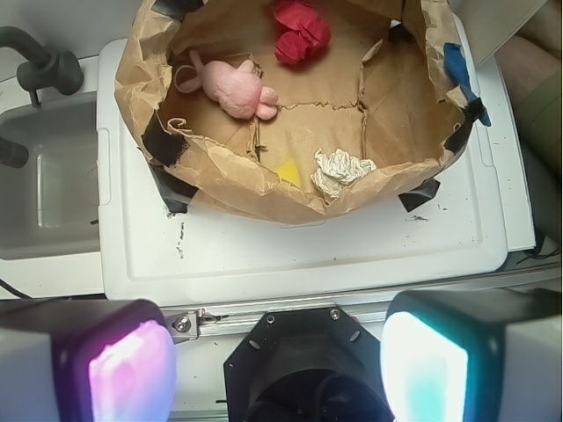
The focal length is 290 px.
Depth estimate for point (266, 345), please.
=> 26.4 centimetres.
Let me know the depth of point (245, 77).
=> 26.2 centimetres.
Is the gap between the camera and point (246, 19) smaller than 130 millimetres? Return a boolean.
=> False
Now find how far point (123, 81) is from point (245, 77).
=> 10.6 centimetres.
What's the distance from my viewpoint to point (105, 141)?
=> 30.7 centimetres.
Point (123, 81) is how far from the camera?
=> 20.7 centimetres.
